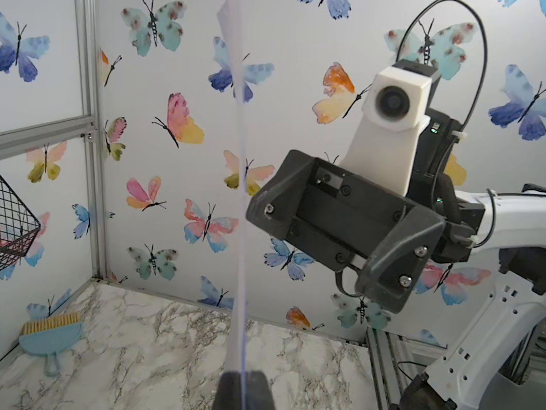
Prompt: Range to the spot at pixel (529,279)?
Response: Roughly 50.0 cm from the viewpoint.

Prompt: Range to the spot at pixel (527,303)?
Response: Roughly 50.1 cm from the viewpoint.

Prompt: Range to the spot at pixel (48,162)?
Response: Roughly 68.6 cm from the viewpoint.

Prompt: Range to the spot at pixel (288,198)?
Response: Roughly 24.5 cm from the viewpoint.

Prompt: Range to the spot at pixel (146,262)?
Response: Roughly 93.1 cm from the viewpoint.

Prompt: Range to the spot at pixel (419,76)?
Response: Roughly 21.2 cm from the viewpoint.

